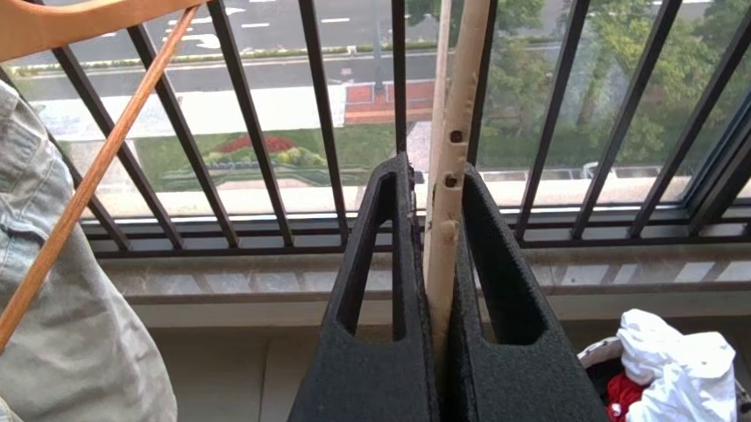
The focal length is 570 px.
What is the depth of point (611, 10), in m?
0.842
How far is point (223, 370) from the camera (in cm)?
152.0
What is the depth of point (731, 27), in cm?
87.6
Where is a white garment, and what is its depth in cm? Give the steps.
Pixel: (681, 419)
Endpoints: (642, 394), (735, 390)
Size in the image = √((735 - 642)² + (394 - 390)²) = 93 px
Real size ≈ 15.5 cm
Depth = focal length · real size / size in the image = 570 · 15.5 / 93 = 95.0 cm
